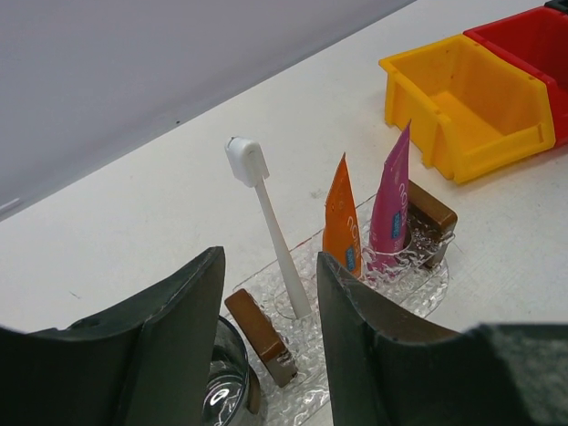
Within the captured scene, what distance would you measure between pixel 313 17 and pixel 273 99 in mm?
199

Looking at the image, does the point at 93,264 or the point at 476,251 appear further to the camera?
the point at 93,264

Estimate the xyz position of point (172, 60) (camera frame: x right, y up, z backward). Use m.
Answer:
(-0.168, 0.230, -0.538)

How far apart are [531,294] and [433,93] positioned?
1.002ft

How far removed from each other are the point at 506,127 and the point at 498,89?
4.5cm

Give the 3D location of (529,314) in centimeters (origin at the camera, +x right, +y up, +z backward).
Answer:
(21.3, -8.8, -30.8)

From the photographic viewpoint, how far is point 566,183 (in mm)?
386

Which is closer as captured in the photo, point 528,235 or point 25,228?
point 528,235

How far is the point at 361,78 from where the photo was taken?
0.57 m

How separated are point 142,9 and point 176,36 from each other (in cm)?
5.8

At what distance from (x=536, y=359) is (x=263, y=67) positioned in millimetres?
667

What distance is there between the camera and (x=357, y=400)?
0.223 feet

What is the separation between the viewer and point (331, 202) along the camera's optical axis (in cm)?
21.5

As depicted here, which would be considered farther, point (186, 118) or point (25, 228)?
point (186, 118)

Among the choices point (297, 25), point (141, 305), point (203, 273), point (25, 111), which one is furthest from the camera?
point (297, 25)

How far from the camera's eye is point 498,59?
414 millimetres

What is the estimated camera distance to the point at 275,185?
45.0 cm

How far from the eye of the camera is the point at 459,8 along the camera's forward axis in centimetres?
65.9

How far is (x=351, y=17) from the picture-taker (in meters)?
0.69

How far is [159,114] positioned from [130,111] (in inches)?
1.78

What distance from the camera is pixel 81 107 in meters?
0.50

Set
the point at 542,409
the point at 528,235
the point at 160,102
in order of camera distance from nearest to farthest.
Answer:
the point at 542,409 → the point at 528,235 → the point at 160,102

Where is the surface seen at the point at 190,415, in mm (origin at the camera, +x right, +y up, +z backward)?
(-26, -57, -99)
